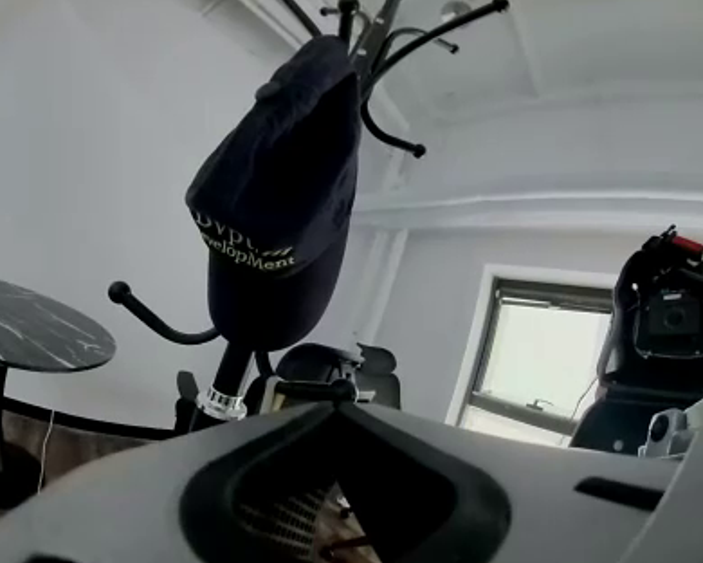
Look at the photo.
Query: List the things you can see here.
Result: A dark cap, a black coat stand, a round marbled table, a window and black chairs.
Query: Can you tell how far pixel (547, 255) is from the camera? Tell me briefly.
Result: 1.6 m from the camera.
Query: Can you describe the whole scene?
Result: A dark cap with light lettering hangs on a black coat stand in a room with pale walls. A round table with a dark marbled top is on the left, and a window and a black chair-like object are on the right. A pale surface with a dark opening fills the bottom of the view.
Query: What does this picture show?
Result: It shows a dark cap hanging on a black coat stand in a pale room, seen from a low, tilted angle.
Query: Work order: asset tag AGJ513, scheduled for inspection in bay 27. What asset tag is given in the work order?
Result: AGJ513
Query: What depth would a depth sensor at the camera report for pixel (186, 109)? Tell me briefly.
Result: Depth: 1.3 m.
